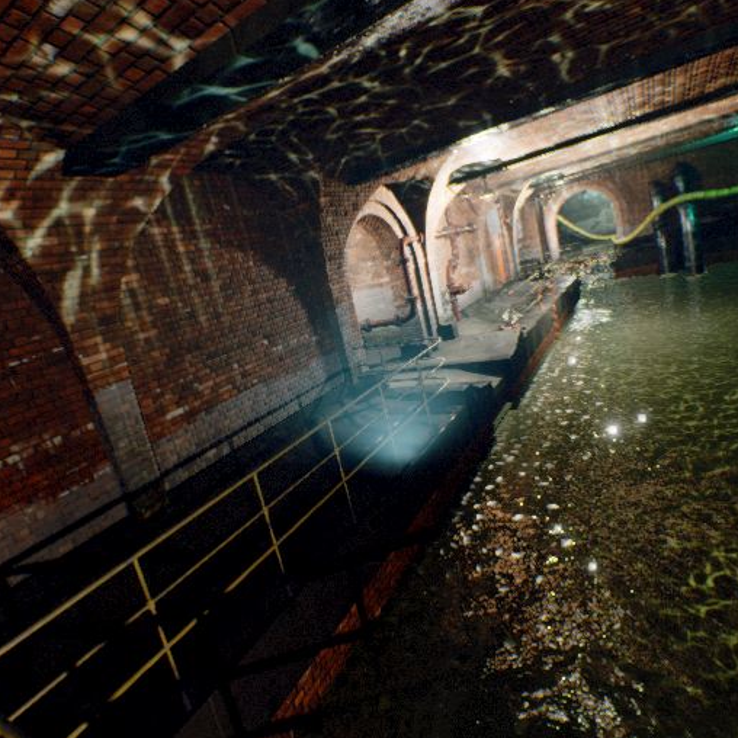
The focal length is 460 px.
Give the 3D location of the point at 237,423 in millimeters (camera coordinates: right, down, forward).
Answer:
(-2029, 828, 6948)

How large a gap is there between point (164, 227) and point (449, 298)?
10303 millimetres

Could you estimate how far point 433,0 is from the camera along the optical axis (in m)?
3.54

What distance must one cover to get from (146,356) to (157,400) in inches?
22.8

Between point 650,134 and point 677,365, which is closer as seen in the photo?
point 650,134

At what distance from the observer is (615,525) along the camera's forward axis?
492 inches

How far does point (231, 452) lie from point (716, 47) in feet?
25.9

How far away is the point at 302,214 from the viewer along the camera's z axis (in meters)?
8.15

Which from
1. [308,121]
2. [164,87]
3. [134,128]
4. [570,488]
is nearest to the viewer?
[164,87]

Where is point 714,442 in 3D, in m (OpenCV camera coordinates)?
(10.93, 2.34, 15.80)

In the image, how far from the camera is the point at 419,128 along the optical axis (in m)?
6.78

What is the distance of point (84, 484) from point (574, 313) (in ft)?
65.5

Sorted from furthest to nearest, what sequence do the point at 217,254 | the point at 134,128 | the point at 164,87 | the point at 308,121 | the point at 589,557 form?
the point at 589,557, the point at 217,254, the point at 308,121, the point at 134,128, the point at 164,87

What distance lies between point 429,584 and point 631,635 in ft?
16.7

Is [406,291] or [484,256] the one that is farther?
[484,256]

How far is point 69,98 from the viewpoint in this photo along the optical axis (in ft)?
10.4

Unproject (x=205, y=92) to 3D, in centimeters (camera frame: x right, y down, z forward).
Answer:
(-116, -195, 319)

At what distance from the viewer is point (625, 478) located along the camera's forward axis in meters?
14.5

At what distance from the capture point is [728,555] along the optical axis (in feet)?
36.7

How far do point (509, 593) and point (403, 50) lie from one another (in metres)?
9.67

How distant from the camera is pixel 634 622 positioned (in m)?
9.60

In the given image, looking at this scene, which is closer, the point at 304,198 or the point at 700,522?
the point at 304,198

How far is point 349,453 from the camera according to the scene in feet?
23.8
